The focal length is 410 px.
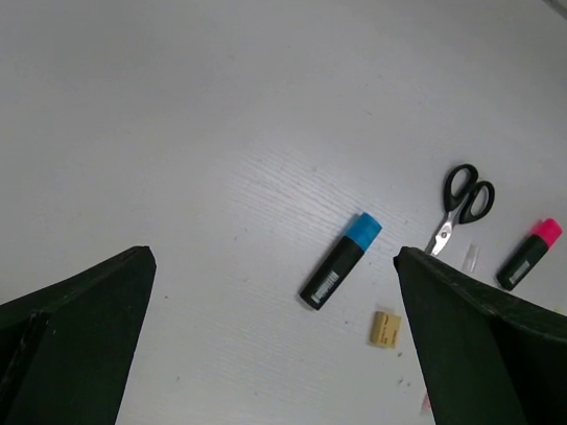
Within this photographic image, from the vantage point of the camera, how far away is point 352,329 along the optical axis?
1.317ft

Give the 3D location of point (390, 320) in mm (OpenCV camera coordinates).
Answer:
(105, 106, 401)

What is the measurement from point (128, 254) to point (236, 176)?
0.246 meters

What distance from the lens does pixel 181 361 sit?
0.350 m

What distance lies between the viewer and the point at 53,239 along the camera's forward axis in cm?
32.7

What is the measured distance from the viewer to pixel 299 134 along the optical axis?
1.309 feet

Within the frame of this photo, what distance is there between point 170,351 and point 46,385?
27.7cm

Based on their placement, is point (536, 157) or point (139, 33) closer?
point (139, 33)

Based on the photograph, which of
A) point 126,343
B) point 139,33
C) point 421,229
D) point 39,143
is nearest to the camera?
point 126,343

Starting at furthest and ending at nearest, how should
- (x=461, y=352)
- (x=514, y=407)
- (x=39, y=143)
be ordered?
1. (x=39, y=143)
2. (x=461, y=352)
3. (x=514, y=407)

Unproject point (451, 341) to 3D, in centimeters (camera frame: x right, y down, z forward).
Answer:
(4.2, 3.3, 10.2)

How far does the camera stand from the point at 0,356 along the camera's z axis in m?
0.074

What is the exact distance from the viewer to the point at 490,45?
48.7 cm

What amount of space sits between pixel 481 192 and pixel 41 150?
444mm

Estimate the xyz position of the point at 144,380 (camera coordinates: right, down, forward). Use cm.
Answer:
(-11.5, 14.0, 34.0)

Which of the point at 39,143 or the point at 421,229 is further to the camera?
the point at 421,229

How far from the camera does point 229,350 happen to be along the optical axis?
0.363m

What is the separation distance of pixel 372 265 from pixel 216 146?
19.3cm

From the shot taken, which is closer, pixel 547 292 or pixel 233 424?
pixel 233 424

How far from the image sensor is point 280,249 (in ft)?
1.262

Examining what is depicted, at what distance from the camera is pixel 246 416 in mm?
364

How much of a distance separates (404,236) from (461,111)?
166 mm

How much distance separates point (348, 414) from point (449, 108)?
1.131 ft
